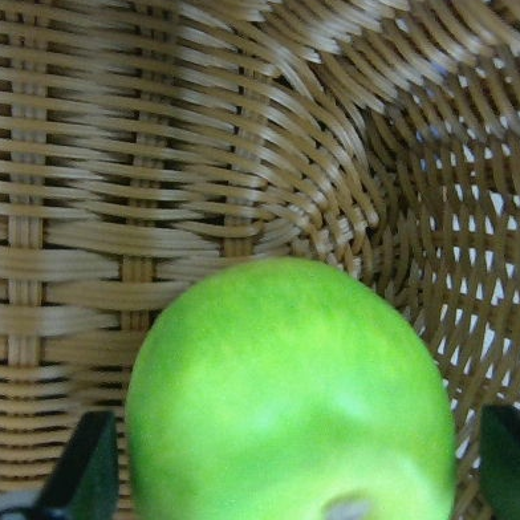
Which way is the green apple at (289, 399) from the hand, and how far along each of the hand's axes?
0 inches to the left / 1 inch up / 1 inch back.
